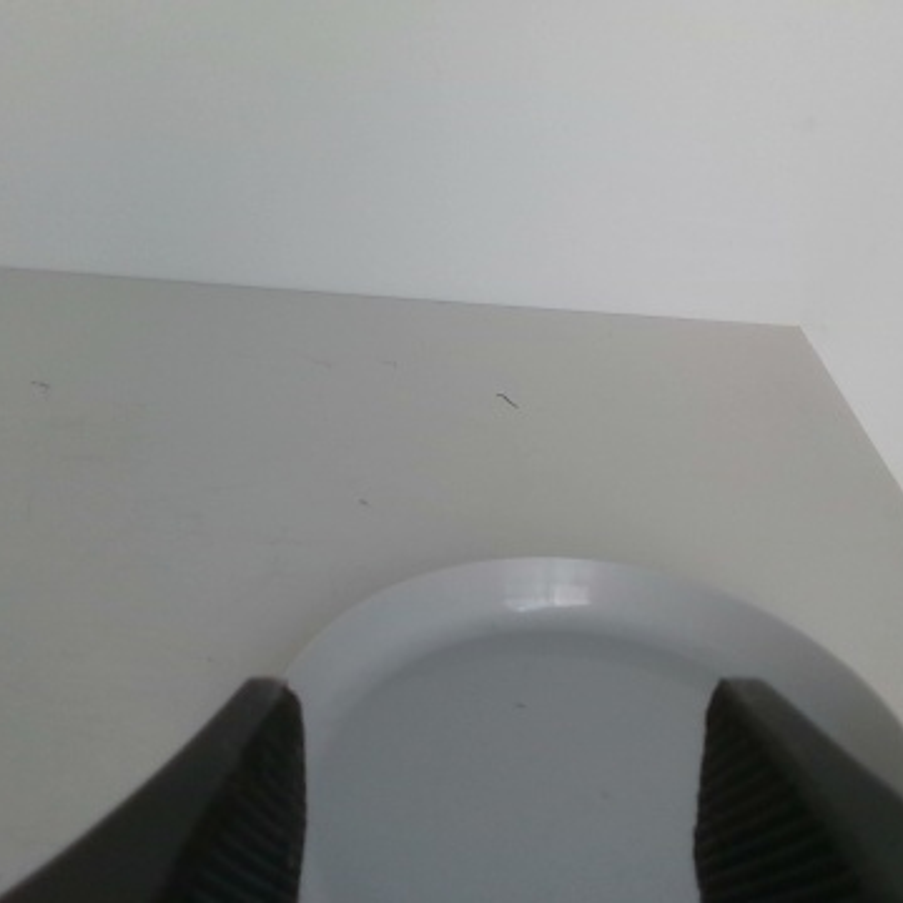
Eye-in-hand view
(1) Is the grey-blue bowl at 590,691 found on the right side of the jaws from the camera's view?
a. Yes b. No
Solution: a. Yes
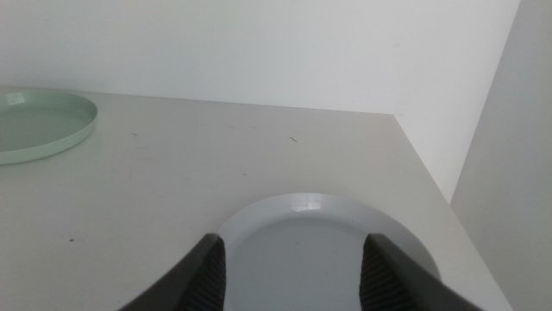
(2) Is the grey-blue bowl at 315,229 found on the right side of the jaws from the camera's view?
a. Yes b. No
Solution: a. Yes
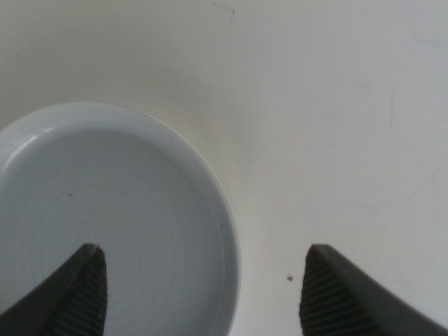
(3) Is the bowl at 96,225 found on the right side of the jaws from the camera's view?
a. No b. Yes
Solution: a. No
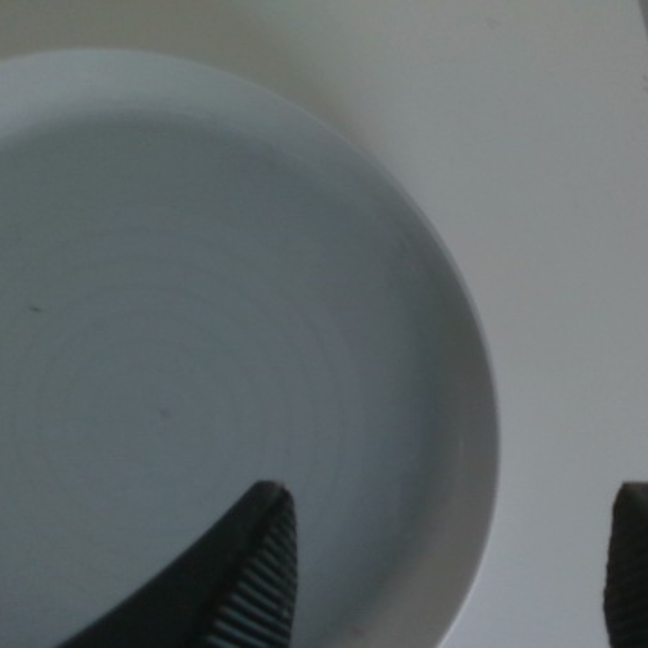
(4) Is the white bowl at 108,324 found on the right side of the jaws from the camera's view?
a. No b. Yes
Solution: a. No
